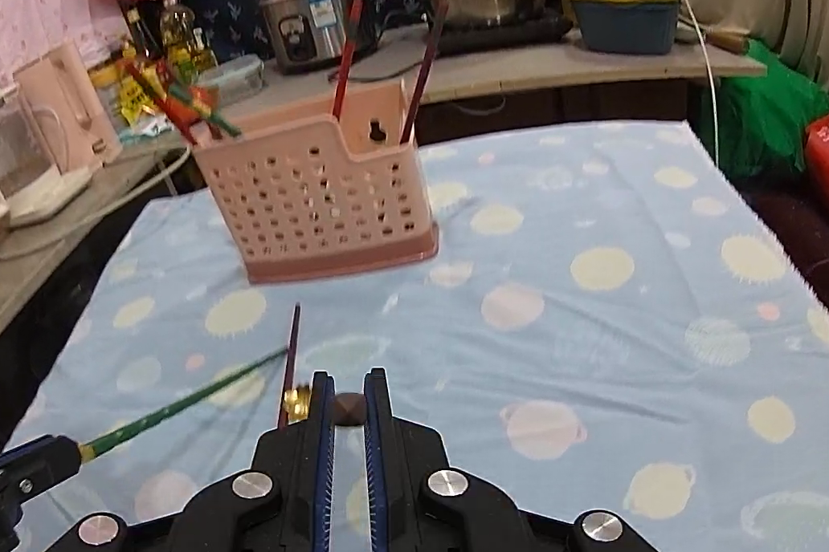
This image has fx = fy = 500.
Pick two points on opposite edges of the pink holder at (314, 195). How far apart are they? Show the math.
Actual size ≈ 15.9 cm
Opposite edges: (296, 103), (334, 275)
Apparent size = √((334 − 296)² + (275 − 103)²) = 176 px
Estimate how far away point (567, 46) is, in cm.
81.9
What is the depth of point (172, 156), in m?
0.86
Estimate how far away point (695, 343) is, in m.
0.27
